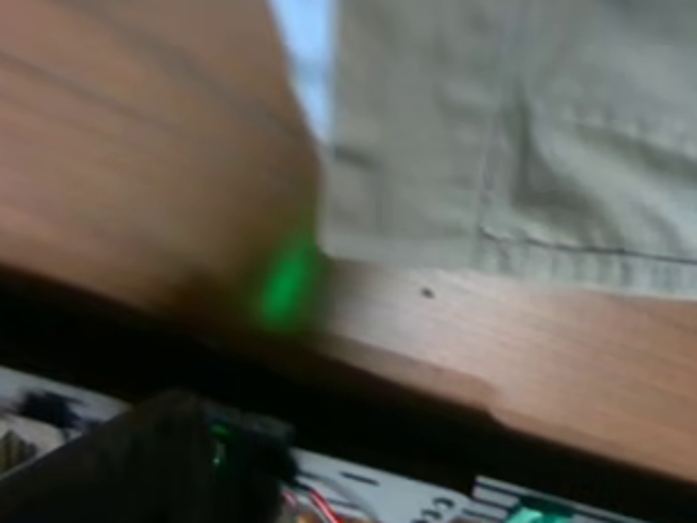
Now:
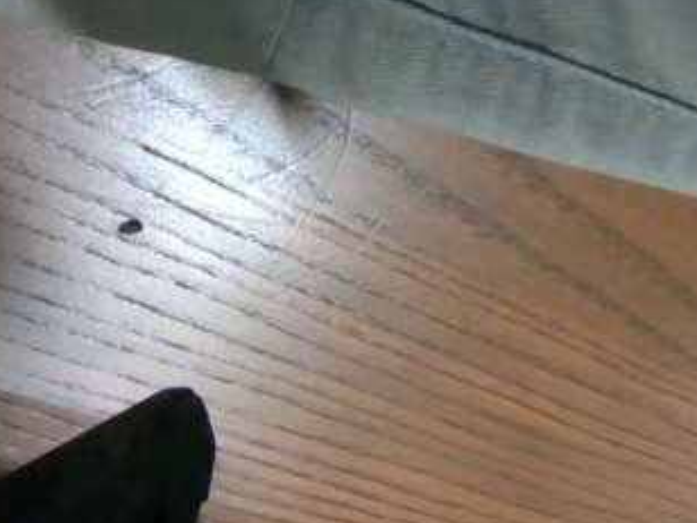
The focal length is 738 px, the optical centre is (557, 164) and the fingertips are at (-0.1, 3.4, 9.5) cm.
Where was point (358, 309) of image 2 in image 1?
[556, 332]
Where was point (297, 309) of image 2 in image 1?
[521, 329]
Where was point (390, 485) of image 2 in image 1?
[592, 411]
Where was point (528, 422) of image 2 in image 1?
[677, 392]
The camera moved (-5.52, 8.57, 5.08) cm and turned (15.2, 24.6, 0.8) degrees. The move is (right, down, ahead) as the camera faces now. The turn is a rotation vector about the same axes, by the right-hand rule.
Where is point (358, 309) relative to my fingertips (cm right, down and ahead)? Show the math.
Same point in image 1: (556, 332)
Lens distortion: small
Corrected for the turn = (556, 332) rotated by (-15.2, -24.6, -0.8) degrees = (200, 594)
Shift in y = 594 - 309 = 285 px
Pixels from centre = 594 - 164 = 430 px
Depth = (focal length * move down - pixels from centre * move ahead) / shift = (738 * 8.57 - 430 * 5.08) / 285 = (6324.66 - 2184.4) / 285 = 4140.26 / 285 = 14.5 cm
Right of the camera = (x - centre x) * depth / focal length = (358 - 557) * 14.5 / 738 = -3.9 cm
Down from the camera = (y - centre y) * depth / focal length = (309 - 164) * 14.5 / 738 = 2.8 cm
Offset = (right, down, depth) - fingertips = (-3.9, 2.8, 14.5) - (-0.1, 3.4, 9.5) = (-3.8, -0.6, 5.0) cm
Between the fingers? no
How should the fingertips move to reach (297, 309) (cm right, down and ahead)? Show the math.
Same point in image 1: (521, 329)
Lens distortion: small
Corrected for the turn = (521, 329) rotated by (-15.2, -24.6, -0.8) degrees = (152, 599)
Shift in y = 599 - 309 = 290 px
Pixels from centre = 599 - 164 = 435 px
Depth = (focal length * move down - pixels from centre * move ahead) / shift = (738 * 8.57 - 435 * 5.08) / 290 = (6324.66 - 2209.8) / 290 = 4114.86 / 290 = 14.2 cm
Right of the camera = (x - centre x) * depth / focal length = (297 - 557) * 14.2 / 738 = -5.0 cm
Down from the camera = (y - centre y) * depth / focal length = (309 - 164) * 14.2 / 738 = 2.8 cm
Offset = (right, down, depth) - fingertips = (-5.0, 2.8, 14.2) - (-0.1, 3.4, 9.5) = (-4.9, -0.6, 4.7) cm
Between the fingers? no
